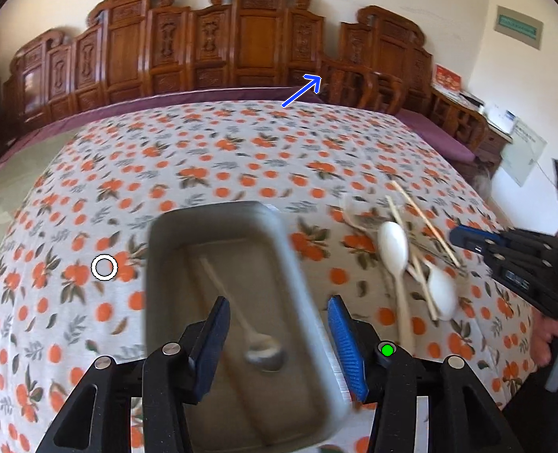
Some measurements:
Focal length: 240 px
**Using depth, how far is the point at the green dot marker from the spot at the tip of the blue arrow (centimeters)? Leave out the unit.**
136.6

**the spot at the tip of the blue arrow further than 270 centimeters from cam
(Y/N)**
N

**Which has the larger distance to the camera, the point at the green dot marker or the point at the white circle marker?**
point at the white circle marker

